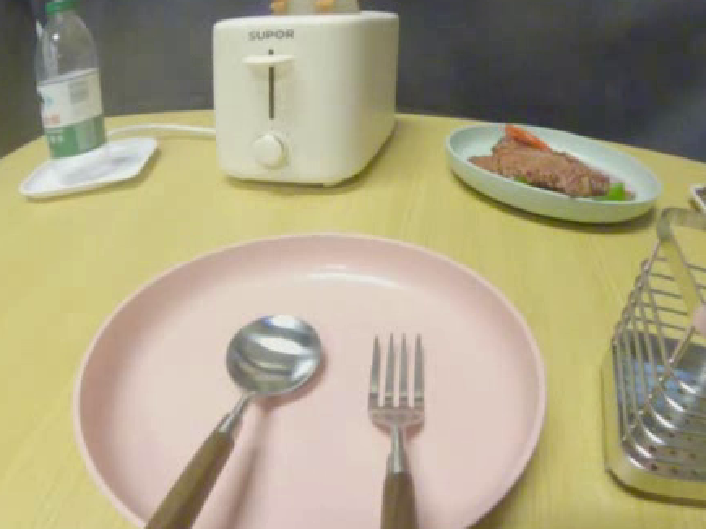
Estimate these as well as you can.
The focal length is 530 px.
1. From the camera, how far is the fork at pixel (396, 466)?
173 millimetres.
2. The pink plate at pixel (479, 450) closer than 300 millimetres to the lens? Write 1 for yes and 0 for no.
1
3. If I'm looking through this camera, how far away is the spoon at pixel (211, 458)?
166 millimetres.
